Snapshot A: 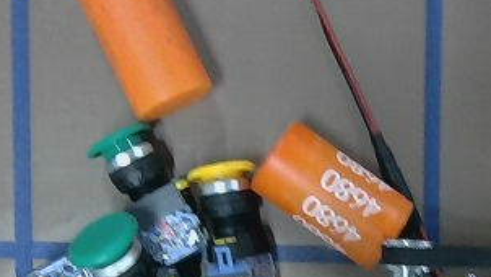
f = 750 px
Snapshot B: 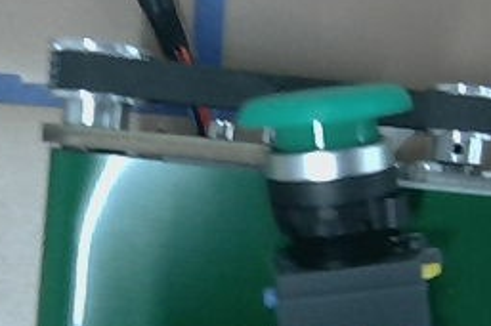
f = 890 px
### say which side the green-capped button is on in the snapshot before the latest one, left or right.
left

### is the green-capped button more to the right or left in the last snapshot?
right

